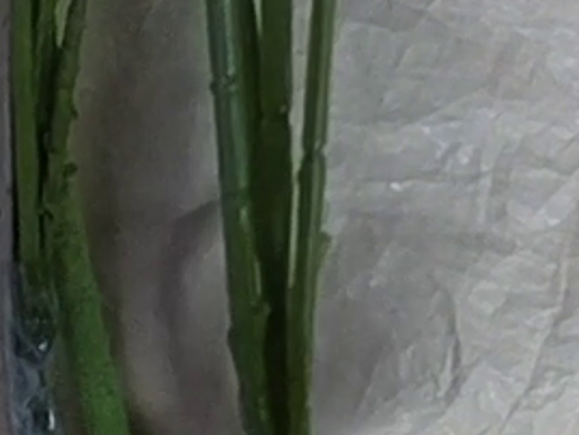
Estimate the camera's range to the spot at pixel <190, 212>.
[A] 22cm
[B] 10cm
[B]
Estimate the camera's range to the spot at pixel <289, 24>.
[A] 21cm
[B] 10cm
[B]
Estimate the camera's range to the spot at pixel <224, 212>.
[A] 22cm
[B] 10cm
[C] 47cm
[B]
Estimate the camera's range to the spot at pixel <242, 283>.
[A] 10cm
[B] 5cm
[A]
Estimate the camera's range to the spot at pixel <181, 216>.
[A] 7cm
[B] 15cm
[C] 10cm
[C]
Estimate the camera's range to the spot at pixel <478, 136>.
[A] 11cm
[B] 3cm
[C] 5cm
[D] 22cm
[A]
